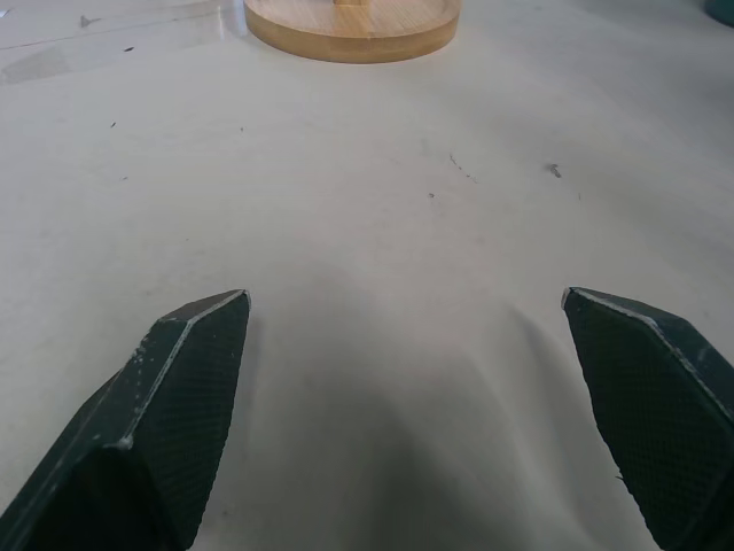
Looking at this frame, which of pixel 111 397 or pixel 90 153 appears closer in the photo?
pixel 111 397

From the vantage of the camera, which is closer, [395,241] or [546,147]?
[395,241]

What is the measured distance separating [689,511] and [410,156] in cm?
14.4

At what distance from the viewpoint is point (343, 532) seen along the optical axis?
8.9cm

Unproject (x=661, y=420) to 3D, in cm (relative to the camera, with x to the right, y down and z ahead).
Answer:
(4.5, 2.2, 6.9)

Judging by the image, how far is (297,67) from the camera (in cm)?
23.2

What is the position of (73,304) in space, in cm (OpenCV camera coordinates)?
(-8.1, 0.8, 12.3)

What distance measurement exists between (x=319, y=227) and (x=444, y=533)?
9.5 centimetres

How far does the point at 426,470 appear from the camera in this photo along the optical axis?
98 mm

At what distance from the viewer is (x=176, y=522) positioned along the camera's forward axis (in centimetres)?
6.4

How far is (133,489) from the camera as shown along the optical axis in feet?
0.19

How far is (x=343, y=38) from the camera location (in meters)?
0.23

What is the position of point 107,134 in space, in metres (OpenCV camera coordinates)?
(-0.105, -0.058, 0.181)

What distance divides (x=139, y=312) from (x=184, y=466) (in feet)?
0.22

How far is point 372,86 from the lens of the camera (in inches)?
8.69

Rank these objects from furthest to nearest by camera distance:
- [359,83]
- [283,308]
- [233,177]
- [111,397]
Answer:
[359,83]
[233,177]
[283,308]
[111,397]

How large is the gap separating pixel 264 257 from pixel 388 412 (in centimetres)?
6.1

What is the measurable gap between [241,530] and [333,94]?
0.18 metres

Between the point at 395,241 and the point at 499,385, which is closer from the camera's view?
the point at 499,385

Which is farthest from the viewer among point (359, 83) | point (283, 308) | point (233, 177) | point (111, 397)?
point (359, 83)

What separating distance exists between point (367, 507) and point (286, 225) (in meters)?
0.09

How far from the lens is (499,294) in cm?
13.3

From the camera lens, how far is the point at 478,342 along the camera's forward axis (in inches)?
4.74
